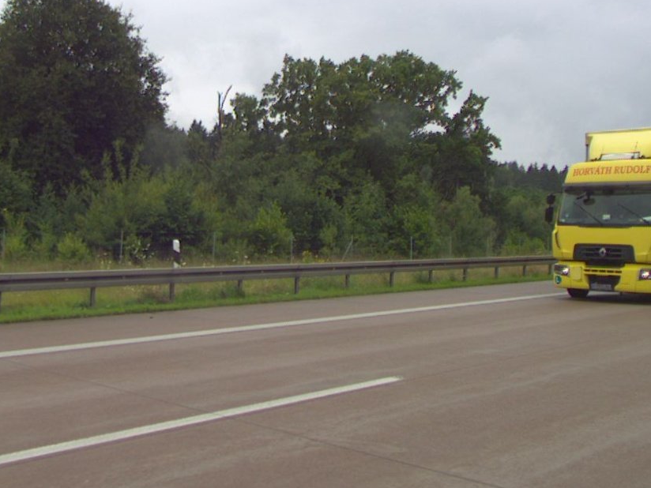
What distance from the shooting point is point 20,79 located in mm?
40354

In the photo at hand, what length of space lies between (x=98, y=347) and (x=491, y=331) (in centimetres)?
606

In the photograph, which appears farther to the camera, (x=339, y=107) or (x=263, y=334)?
(x=339, y=107)

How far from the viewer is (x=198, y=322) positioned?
40.8ft

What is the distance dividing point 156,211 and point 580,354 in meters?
25.6

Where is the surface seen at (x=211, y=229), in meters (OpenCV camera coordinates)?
(-5.18, -0.63, 35.52)

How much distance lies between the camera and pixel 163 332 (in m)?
11.0

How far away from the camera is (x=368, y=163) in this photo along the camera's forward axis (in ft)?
194

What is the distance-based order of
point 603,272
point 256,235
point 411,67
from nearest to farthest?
1. point 603,272
2. point 256,235
3. point 411,67

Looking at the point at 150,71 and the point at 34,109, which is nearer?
the point at 34,109

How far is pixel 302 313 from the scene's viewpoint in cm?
1409

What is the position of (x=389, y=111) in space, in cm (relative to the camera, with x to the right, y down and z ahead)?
(447, -951, 6083)

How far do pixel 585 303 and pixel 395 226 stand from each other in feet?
113

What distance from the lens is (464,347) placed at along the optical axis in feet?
35.1

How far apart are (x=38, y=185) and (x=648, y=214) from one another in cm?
3134

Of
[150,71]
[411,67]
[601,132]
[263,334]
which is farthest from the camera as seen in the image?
[411,67]

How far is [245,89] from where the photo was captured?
6629 cm

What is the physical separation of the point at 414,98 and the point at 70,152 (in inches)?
1221

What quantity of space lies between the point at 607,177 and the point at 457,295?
428 centimetres

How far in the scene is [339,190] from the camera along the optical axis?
53.8 m

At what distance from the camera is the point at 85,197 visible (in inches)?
1639

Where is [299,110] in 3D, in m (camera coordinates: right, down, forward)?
(-2.09, -9.54, 59.30)

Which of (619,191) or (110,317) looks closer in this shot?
(110,317)
